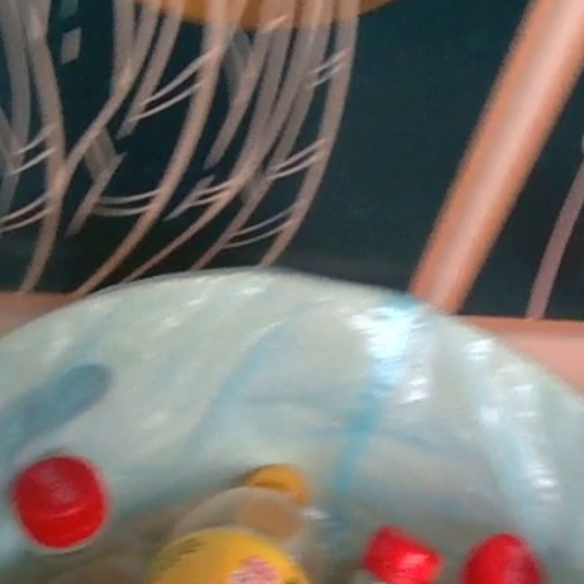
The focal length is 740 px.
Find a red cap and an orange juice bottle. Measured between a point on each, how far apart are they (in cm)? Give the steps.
Red cap: at (58, 494), depth ≈ 24.7 cm
Orange juice bottle: at (230, 570), depth ≈ 25.4 cm
Offset across the image ≈ 6.3 cm
Depth offset = 25.4 - 24.7 = 0.7 cm
Distance = √(offset across the image² + depth offset²) = √(6.3² + 0.7²) = 6.3 cm
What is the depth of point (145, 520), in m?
0.30
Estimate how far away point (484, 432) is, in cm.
28.1
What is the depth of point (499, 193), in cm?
48.4
